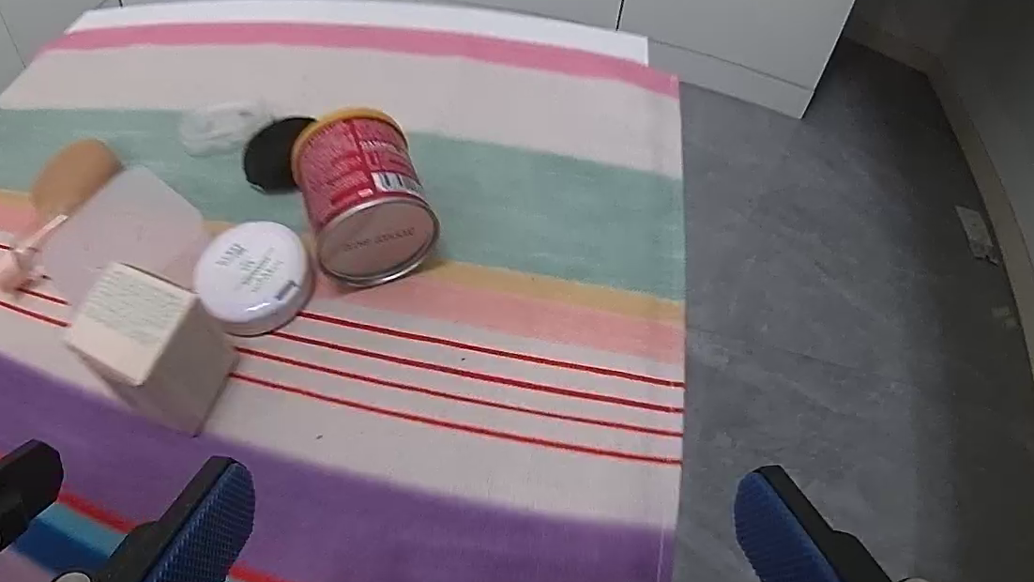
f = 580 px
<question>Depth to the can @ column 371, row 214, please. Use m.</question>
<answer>0.228 m</answer>
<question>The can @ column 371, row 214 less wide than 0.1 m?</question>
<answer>yep</answer>
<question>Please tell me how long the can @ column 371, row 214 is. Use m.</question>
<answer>0.081 m</answer>
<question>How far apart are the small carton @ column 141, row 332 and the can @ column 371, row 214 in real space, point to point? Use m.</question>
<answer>0.103 m</answer>
